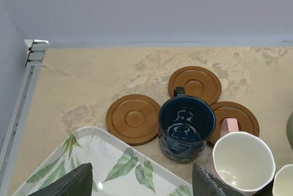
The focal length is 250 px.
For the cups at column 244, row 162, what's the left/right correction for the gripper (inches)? Should be 5.4 inches to the right.
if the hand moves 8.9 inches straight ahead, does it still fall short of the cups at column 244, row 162 no
